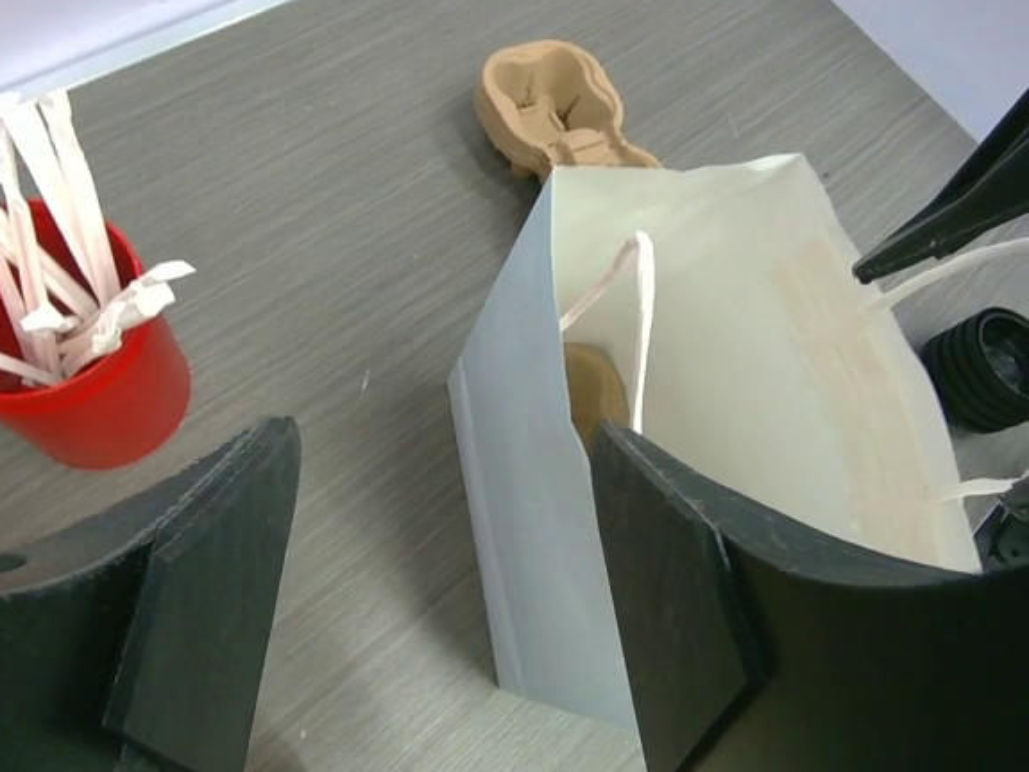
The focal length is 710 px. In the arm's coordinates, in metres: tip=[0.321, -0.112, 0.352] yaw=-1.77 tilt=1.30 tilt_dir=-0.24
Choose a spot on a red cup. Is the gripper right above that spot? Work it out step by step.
Red cup: pixel (120, 409)
Spot straight below the gripper: (363, 583)
Gap right in the picture ≈ -0.137 m
Gap up in the picture ≈ 0.075 m
Picture right, in the arm's axes = (cos(yaw), sin(yaw)) = (cos(-1.77), sin(-1.77)) = (-0.198, -0.980)
Picture up, in the arm's axes = (-sin(yaw), cos(yaw)) = (0.980, -0.198)
Move = gap right · picture right + gap up · picture up = -0.137 · (-0.198, -0.980) + 0.075 · (0.980, -0.198) = (0.101, 0.119) m
New position = tip + move = (0.321, -0.112) + (0.101, 0.119) = (0.422, 0.007) m
Length of the move = √(0.101² + 0.119²) = 0.156 m
Lined up (within 0.02 m)? 0.156 ≥ 0.02, so no
